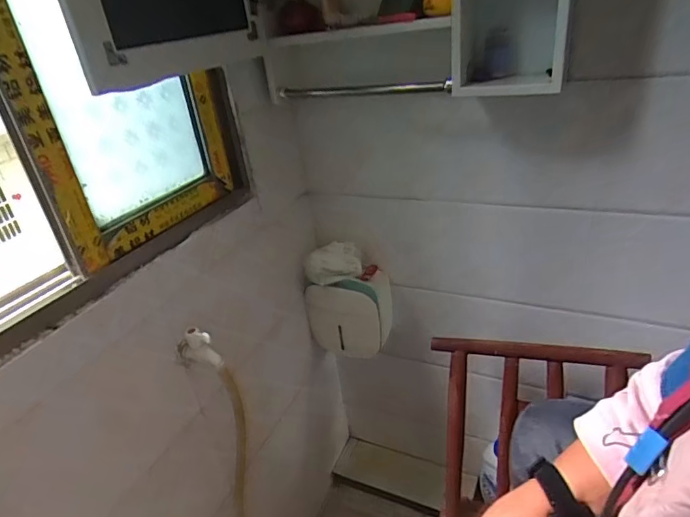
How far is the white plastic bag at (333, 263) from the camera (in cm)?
113.0
